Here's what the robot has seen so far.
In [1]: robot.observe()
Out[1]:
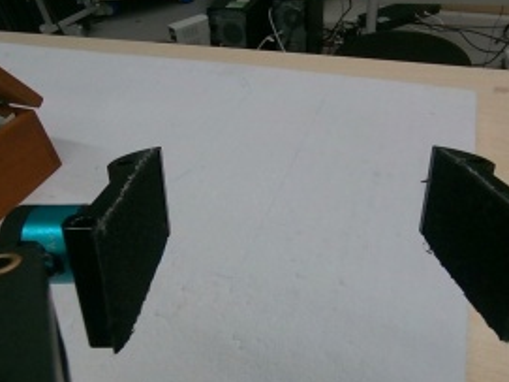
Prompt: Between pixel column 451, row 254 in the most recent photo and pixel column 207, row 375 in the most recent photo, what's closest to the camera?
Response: pixel column 451, row 254 in the most recent photo

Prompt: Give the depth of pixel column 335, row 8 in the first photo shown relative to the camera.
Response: 92in

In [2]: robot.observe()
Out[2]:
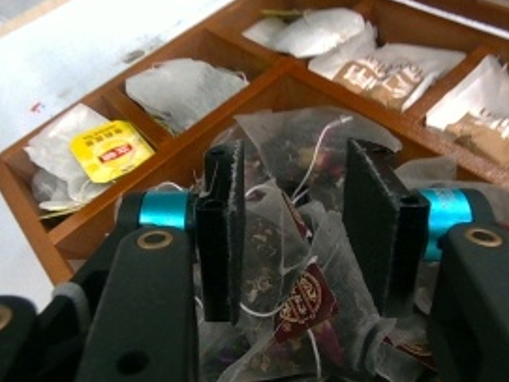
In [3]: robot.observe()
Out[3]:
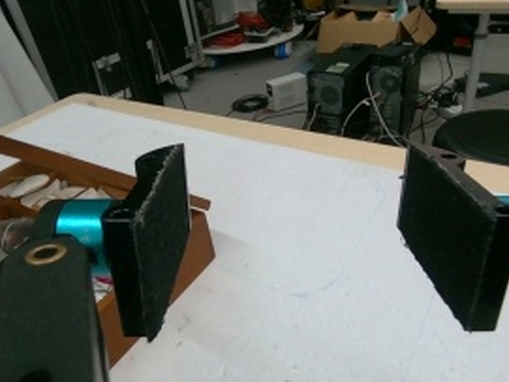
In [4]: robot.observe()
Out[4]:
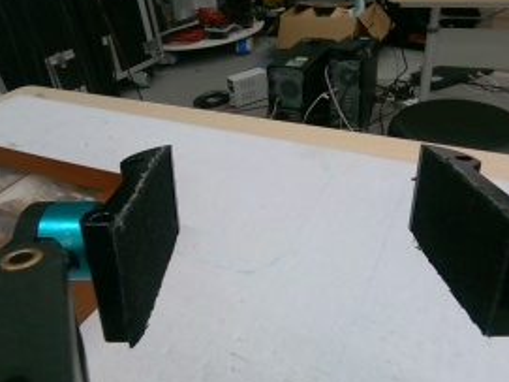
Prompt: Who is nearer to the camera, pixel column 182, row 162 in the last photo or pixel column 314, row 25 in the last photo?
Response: pixel column 182, row 162 in the last photo

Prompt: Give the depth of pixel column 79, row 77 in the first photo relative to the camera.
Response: 18in

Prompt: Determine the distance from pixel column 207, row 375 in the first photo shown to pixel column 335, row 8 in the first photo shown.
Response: 97in

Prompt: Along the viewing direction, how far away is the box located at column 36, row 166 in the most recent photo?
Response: 15in

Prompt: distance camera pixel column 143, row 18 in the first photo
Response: 104in

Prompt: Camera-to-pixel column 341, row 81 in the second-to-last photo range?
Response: 64in

